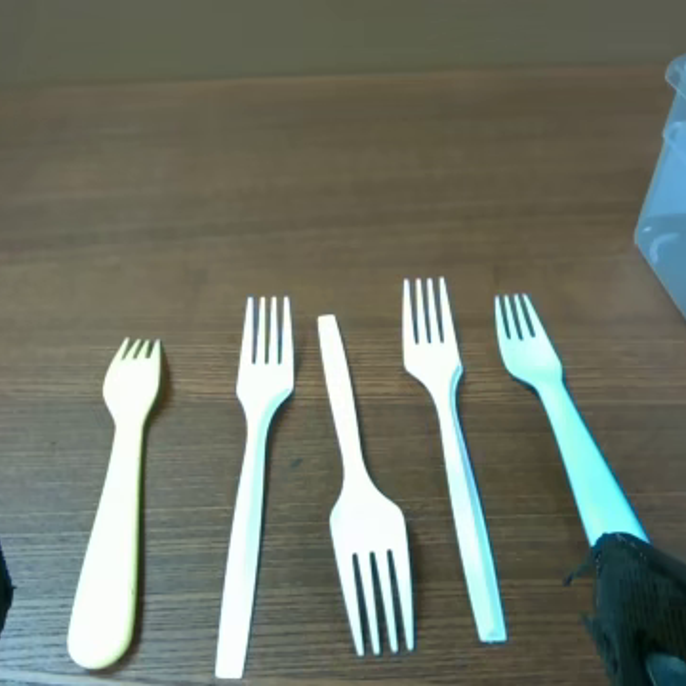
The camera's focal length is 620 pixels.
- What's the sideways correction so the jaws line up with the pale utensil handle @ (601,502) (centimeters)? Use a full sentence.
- Compared with the fingertips, the pale utensil handle @ (601,502) sits off to the side by 11.5 centimeters to the right.
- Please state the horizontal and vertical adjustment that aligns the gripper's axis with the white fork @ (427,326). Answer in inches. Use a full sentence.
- The sideways and vertical offset from the gripper's axis to the white fork @ (427,326) is 2.5 inches to the right and 2.3 inches down.
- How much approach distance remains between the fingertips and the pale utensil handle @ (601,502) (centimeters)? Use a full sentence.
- Looking down the gripper's axis, the fingertips are behind the pale utensil handle @ (601,502) by 11.6 centimeters.
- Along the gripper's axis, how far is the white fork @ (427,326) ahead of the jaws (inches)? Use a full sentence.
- Projected onto the approach axis, the distance from the fingertips to the white fork @ (427,326) comes to 8.6 inches.
